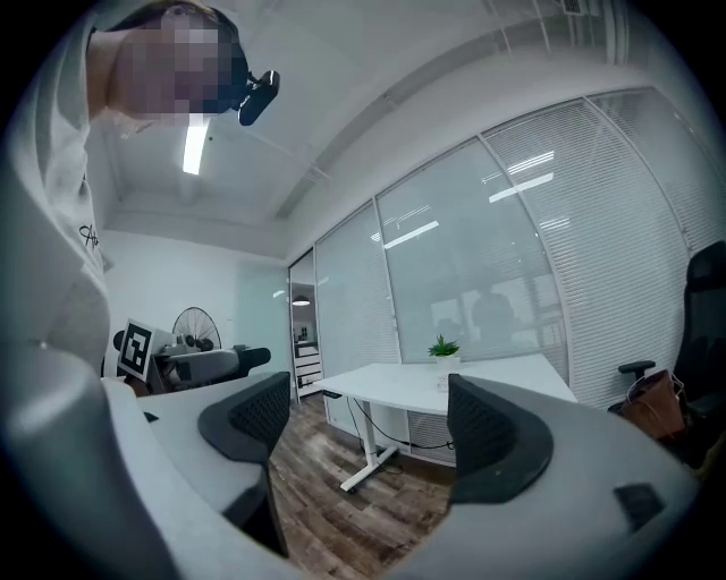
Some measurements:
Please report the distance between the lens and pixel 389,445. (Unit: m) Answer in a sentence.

The depth of pixel 389,445 is 1.173 m.

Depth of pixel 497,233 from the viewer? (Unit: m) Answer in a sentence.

The camera sees pixel 497,233 at a depth of 0.862 m.

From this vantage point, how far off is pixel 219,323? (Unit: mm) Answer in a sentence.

The camera sees pixel 219,323 at a depth of 1869 mm.

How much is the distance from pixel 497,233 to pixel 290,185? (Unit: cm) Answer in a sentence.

The direct distance between pixel 497,233 and pixel 290,185 works out to 272.8 cm.

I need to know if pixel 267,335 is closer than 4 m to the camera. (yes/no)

Yes

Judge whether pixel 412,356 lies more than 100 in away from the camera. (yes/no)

No

